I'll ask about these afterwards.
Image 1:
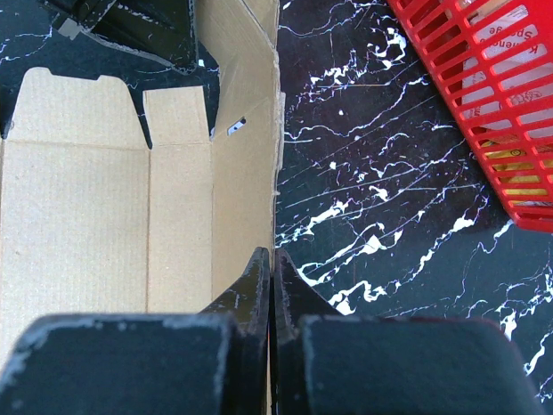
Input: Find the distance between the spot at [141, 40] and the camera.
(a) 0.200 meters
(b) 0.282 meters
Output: a
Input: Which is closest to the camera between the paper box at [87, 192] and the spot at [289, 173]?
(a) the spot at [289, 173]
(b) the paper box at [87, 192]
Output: b
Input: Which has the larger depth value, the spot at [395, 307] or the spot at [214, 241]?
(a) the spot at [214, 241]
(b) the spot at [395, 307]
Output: b
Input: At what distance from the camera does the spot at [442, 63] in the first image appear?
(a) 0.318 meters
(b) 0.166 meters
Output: a
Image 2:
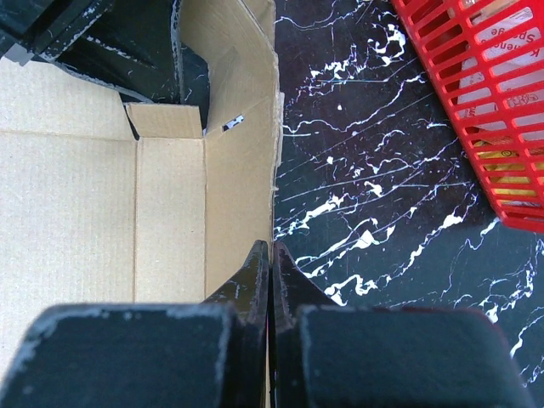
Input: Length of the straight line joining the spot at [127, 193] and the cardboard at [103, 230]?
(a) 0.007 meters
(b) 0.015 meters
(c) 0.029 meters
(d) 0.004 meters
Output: c
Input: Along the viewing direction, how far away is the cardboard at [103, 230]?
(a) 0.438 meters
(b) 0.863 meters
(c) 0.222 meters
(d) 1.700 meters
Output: c
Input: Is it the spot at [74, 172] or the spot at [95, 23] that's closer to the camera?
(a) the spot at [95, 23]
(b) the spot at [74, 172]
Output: a
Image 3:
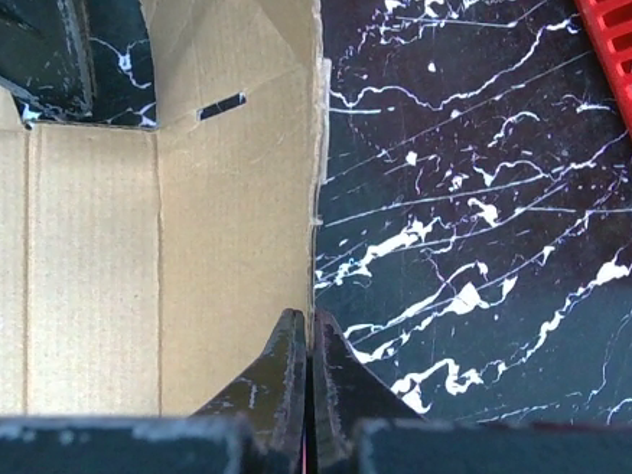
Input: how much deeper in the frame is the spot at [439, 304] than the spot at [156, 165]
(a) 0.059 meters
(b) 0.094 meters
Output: a
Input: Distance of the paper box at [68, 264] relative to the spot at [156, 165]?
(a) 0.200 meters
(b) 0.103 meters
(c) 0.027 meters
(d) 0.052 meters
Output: d
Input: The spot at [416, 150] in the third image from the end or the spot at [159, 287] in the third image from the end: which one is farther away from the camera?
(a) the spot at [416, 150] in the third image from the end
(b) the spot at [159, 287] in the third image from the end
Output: a
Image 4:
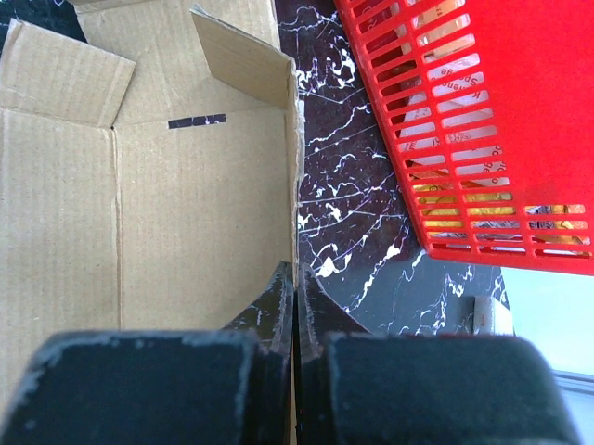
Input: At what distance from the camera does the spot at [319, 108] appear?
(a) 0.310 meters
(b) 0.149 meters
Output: a
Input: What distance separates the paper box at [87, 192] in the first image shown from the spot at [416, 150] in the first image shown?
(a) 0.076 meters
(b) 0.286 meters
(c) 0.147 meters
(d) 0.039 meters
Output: b
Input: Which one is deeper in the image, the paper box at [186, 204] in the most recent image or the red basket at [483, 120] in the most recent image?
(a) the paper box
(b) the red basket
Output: b
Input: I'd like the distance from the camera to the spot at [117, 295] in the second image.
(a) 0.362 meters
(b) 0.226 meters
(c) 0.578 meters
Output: b
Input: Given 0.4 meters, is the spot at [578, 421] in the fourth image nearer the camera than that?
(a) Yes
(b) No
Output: b
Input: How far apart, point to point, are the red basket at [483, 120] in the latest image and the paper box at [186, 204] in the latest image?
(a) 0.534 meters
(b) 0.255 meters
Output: b
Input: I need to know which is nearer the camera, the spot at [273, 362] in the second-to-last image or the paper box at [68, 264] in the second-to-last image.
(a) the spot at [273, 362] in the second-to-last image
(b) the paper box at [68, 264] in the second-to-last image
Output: a
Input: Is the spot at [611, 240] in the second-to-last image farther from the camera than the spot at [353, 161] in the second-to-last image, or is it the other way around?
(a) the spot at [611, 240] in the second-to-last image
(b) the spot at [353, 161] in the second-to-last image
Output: a
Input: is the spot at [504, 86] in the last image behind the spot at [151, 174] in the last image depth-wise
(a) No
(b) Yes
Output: b
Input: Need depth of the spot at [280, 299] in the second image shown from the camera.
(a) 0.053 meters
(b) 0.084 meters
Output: b
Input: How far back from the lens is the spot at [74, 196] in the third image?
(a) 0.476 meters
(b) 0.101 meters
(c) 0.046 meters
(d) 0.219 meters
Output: d
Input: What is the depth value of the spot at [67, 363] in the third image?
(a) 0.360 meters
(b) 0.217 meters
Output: b
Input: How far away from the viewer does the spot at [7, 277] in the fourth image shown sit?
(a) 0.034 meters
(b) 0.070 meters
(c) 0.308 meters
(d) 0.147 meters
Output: d
